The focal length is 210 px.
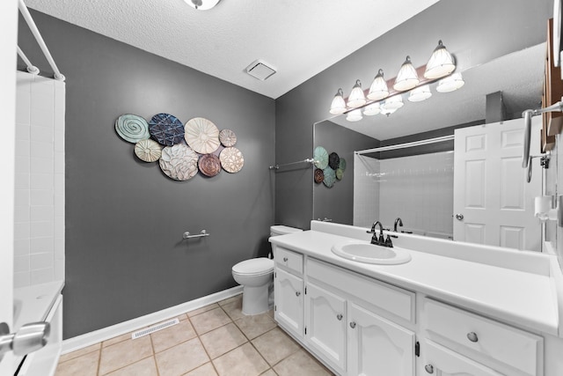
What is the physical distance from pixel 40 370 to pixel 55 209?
941mm

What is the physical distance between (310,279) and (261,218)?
1.25m

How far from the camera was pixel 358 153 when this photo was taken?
1.80 metres

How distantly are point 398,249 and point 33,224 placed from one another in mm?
2420

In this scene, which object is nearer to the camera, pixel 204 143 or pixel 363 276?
pixel 363 276

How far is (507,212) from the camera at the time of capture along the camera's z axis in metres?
1.09

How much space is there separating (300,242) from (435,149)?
43.3 inches

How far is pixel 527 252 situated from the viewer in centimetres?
102

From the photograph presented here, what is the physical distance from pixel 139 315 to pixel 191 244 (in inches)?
27.0

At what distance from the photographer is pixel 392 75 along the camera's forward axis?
1.58 metres

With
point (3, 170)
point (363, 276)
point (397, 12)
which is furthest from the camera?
point (397, 12)

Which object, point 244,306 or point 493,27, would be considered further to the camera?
point 244,306

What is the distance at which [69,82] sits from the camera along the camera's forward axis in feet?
5.09

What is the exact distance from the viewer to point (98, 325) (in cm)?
164

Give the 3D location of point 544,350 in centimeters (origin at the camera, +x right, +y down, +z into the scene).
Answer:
(83, 51, 66)

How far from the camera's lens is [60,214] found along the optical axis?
1.49 m

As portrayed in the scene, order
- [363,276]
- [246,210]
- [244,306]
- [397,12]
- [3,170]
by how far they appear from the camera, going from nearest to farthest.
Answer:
[3,170], [363,276], [397,12], [244,306], [246,210]

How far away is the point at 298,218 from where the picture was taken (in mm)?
2371

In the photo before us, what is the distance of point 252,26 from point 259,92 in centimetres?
94

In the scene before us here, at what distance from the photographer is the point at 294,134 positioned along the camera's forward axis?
8.02 ft

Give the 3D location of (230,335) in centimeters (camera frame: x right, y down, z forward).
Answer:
(-40, 118, 168)

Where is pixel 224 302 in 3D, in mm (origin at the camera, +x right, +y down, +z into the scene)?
(-587, 1182, 2178)
